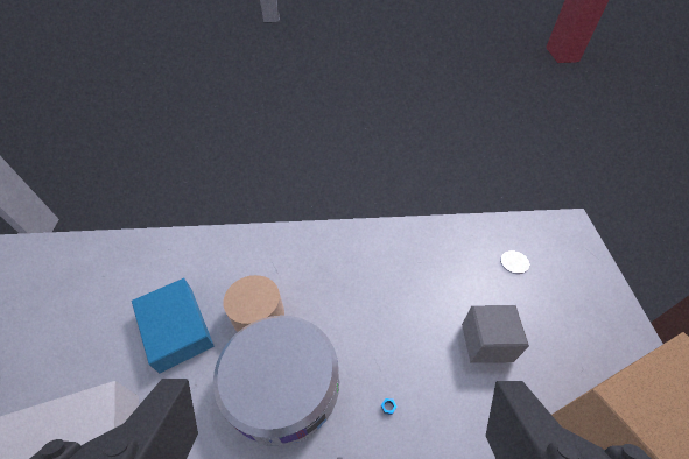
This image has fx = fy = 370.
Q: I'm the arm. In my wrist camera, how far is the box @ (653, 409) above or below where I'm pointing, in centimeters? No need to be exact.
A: Down by 6 centimeters.
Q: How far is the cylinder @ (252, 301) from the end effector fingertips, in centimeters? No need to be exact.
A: 19 centimeters.
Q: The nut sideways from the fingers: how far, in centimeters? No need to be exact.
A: Right by 3 centimeters.
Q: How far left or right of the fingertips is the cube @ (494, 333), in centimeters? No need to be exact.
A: Right by 11 centimeters.
